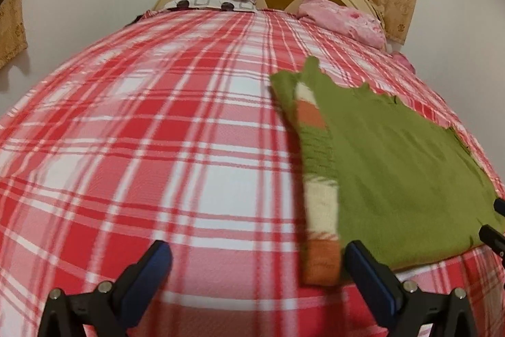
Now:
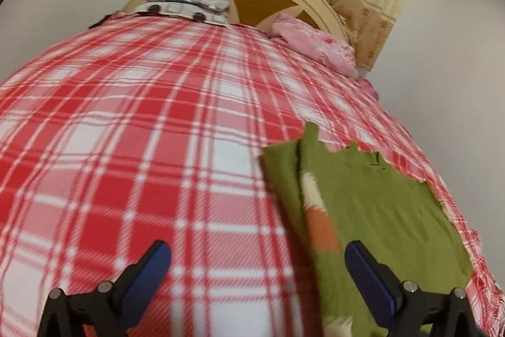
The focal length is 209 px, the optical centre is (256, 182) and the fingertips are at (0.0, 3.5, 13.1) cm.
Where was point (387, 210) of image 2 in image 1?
[399, 132]
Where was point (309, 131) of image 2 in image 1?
[310, 62]
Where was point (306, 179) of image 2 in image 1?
[300, 86]
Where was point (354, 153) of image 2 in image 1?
[366, 92]
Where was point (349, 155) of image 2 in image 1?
[360, 91]
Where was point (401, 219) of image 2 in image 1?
[415, 142]
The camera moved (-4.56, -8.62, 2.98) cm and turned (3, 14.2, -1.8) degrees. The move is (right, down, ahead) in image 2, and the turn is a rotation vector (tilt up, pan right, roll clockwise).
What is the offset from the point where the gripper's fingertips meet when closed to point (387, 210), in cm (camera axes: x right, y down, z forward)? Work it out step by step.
Same point in image 1: (399, 132)
Lens distortion: too large to triangulate
Depth by eye ~ 23.8 cm
Right of the camera ~ 17.5 cm
Down from the camera ~ 3.7 cm
From the fingertips = (right, down, depth) - fingertips = (17.5, 3.7, 23.8) - (0.0, 3.5, 13.1) = (17.5, 0.2, 10.7) cm
Is that point where the fingertips would close? no
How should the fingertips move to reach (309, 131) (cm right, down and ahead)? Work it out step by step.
Same point in image 1: (310, 62)
Lens distortion: too large to triangulate
Depth by eye ~ 23.2 cm
Right of the camera ~ 6.1 cm
Down from the camera ~ -6.0 cm
From the fingertips = (right, down, depth) - fingertips = (6.1, -6.0, 23.2) - (0.0, 3.5, 13.1) = (6.1, -9.5, 10.1) cm
Is that point where the fingertips would close? no
